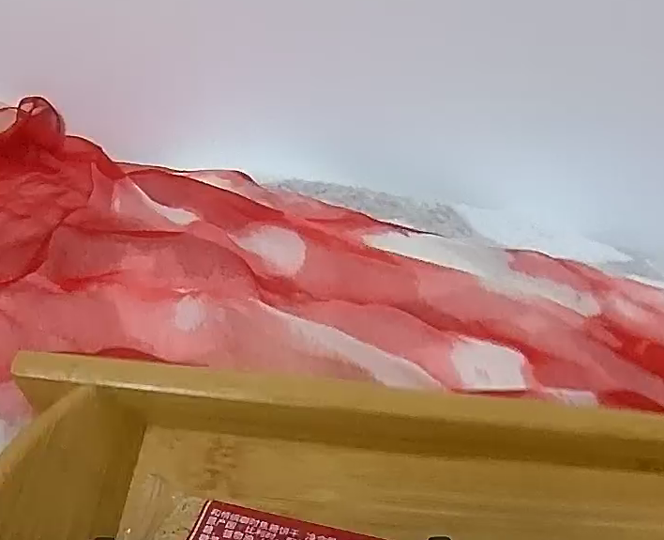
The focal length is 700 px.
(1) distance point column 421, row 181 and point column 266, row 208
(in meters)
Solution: 0.12
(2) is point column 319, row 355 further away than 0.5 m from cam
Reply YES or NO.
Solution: NO
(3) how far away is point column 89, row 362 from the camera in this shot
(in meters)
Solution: 0.20
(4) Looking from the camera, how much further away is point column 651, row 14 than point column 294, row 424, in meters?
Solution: 0.14
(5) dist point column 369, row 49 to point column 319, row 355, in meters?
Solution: 0.21
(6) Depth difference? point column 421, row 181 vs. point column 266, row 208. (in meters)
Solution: 0.09
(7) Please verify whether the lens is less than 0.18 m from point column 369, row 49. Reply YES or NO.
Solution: NO
